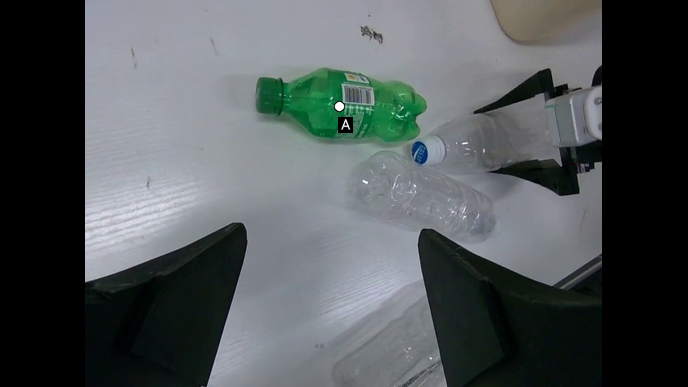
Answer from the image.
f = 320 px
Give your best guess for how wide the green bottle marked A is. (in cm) 5.9
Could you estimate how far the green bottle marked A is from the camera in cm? 26.8
